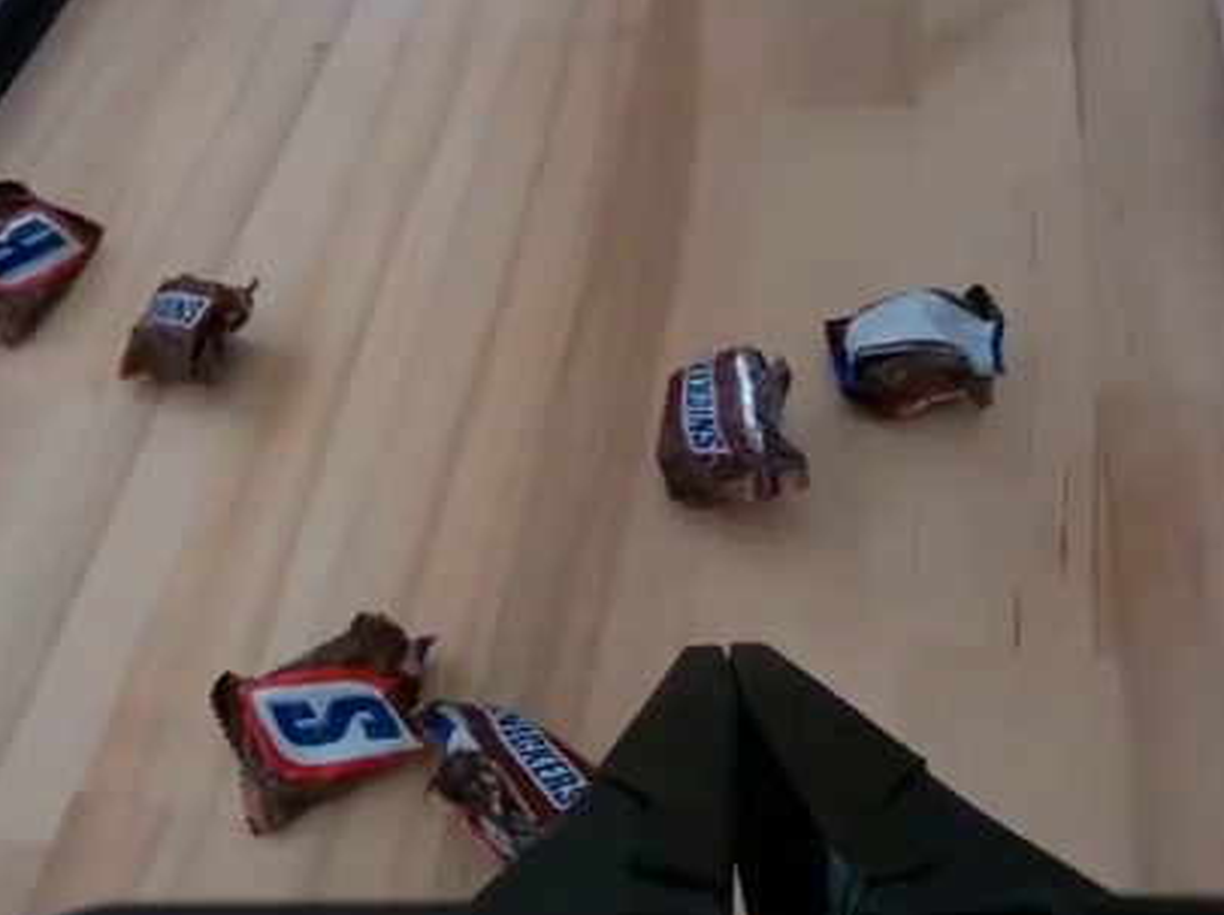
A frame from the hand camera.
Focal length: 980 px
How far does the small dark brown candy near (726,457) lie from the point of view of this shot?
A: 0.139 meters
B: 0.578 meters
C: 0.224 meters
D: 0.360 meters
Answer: C
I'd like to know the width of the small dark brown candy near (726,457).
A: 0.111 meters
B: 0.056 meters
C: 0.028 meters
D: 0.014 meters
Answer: C
